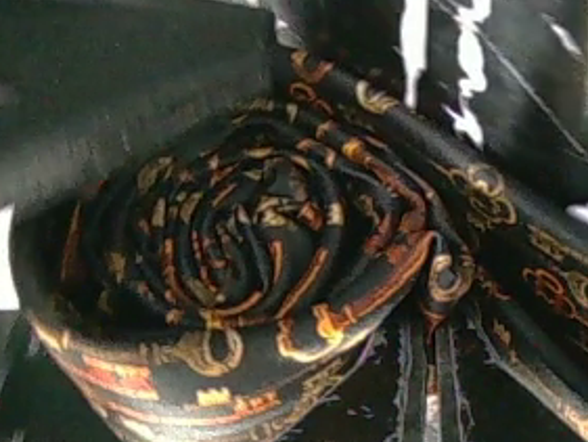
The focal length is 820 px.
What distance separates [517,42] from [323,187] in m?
0.040

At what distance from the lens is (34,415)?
178mm

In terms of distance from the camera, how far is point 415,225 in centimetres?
11.9

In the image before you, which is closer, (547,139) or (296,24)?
(547,139)

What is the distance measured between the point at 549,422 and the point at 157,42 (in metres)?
0.071

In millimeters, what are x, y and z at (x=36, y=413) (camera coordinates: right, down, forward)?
(-51, 39, 178)

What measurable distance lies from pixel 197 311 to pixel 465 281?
4.0 cm

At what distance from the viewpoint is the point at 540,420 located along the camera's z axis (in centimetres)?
8.6

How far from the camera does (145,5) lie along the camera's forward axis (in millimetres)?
120

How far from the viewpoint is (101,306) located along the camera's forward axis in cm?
12.9

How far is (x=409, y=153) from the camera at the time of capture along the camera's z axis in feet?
0.411

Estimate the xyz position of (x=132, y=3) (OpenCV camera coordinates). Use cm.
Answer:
(-2.2, -3.1, 12.0)

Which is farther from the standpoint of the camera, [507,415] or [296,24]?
[296,24]

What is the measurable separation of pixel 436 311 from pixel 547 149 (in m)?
0.029

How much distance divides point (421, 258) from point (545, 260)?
18 millimetres

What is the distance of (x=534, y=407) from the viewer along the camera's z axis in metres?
0.090

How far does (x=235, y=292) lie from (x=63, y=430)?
6.9 centimetres

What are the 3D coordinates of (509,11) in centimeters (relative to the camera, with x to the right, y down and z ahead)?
(2.5, -2.5, 9.3)

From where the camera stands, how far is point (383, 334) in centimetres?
12.0

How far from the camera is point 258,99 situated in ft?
0.452
